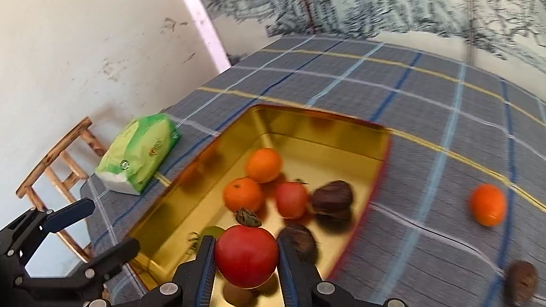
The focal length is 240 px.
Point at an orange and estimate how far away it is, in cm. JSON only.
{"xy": [263, 165], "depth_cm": 24.5}
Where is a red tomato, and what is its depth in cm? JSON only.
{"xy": [246, 251], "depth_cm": 10.7}
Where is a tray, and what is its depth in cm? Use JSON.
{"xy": [321, 148], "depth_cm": 27.3}
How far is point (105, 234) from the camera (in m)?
0.301
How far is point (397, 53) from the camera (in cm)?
38.5
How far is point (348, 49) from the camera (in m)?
0.453
